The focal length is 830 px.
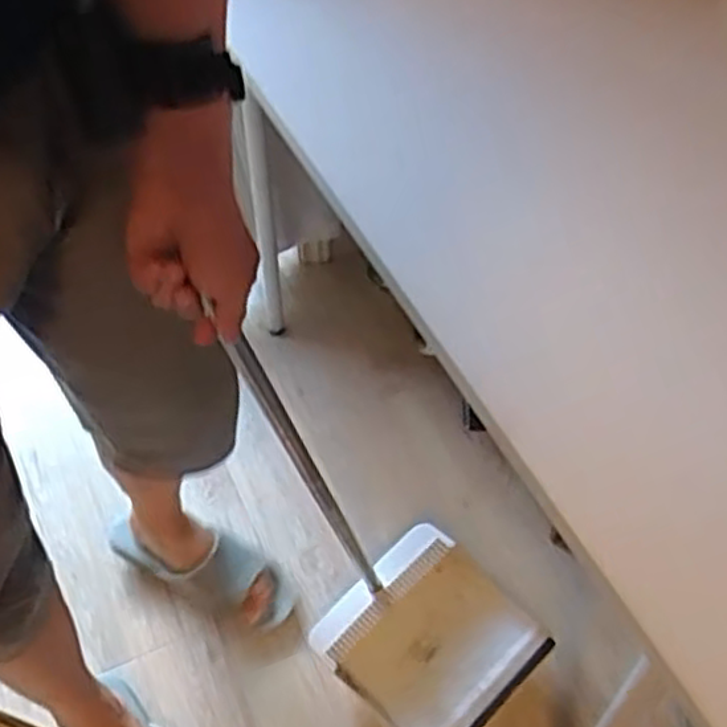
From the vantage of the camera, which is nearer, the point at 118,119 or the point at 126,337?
the point at 118,119

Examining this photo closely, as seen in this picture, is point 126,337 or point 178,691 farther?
point 178,691

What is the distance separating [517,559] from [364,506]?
0.845 ft

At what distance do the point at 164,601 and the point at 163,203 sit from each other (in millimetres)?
816

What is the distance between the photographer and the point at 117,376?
75.7 centimetres

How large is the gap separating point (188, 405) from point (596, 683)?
717 millimetres

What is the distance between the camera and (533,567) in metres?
1.244

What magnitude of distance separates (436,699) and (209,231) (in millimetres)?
723

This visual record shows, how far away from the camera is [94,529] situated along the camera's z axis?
1279 mm

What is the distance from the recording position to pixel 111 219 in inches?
26.46

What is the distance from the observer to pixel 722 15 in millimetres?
906

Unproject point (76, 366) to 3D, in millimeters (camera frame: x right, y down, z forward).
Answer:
(-249, 5, 745)

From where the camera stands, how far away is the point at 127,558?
4.085 ft

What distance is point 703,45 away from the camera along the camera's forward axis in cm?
91.9

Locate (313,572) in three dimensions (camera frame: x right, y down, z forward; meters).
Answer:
(-0.075, 0.319, 1.243)

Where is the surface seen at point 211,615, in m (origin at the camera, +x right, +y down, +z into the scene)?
(-0.221, 0.369, 1.204)

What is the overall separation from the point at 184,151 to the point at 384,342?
957 millimetres

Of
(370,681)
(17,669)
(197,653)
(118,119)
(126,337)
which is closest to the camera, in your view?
(118,119)

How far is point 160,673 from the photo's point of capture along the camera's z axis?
1143 mm

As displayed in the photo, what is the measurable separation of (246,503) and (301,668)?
29.0 centimetres

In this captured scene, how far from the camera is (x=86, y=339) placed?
2.414 ft

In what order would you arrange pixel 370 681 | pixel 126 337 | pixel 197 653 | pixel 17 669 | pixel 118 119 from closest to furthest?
pixel 118 119 < pixel 126 337 < pixel 17 669 < pixel 370 681 < pixel 197 653

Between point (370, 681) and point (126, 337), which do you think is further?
point (370, 681)
